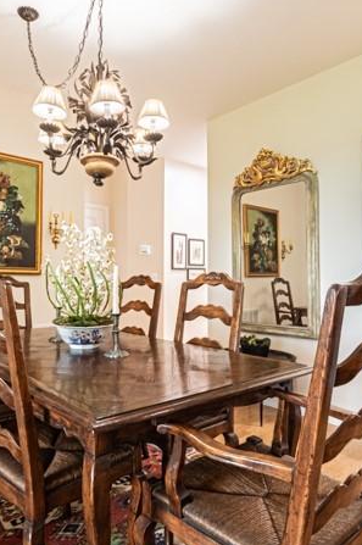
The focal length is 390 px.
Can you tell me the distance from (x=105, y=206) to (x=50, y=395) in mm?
3848

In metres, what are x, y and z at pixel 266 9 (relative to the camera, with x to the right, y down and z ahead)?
(0.54, -1.67, 2.43)

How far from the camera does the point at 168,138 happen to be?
14.8 feet

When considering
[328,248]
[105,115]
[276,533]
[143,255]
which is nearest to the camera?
[276,533]

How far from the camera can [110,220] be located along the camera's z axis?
190 inches

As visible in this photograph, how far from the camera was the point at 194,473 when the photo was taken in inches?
49.3

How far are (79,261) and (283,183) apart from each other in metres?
2.29

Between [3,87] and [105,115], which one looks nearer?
[105,115]

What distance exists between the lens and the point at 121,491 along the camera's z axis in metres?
2.02

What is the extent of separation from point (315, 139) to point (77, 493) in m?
3.08

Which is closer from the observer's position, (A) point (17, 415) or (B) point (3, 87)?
(A) point (17, 415)

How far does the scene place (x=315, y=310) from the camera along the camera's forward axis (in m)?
3.27

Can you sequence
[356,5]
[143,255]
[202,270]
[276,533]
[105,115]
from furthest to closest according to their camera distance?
[202,270] > [143,255] > [356,5] > [105,115] > [276,533]

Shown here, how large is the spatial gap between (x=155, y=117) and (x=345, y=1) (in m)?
1.42

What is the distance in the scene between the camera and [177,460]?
109cm

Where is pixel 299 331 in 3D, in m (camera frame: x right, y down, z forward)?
(0.98, 0.48, 3.36)

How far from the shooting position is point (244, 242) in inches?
147

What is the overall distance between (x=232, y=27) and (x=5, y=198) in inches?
89.7

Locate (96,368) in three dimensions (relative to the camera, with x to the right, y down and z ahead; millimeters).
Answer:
(-339, 382, 1533)

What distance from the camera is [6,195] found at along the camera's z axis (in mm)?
3318

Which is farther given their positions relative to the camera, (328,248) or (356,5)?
(328,248)

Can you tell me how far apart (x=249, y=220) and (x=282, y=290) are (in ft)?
2.40

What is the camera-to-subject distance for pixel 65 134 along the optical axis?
230cm
